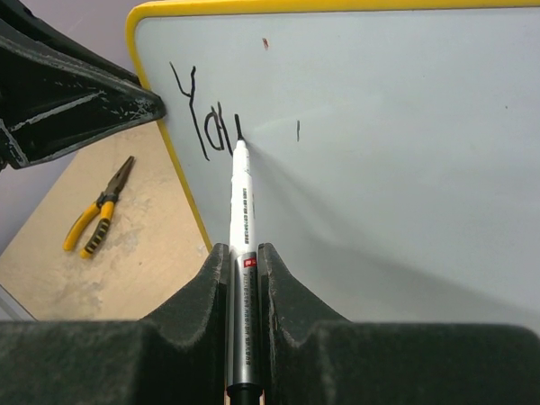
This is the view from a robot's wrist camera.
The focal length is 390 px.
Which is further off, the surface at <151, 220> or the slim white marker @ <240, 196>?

the surface at <151, 220>

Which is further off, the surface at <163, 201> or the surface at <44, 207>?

the surface at <44, 207>

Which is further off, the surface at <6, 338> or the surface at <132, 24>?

the surface at <132, 24>

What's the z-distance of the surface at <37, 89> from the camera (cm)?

about 19 cm

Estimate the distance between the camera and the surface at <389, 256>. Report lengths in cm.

about 20 cm

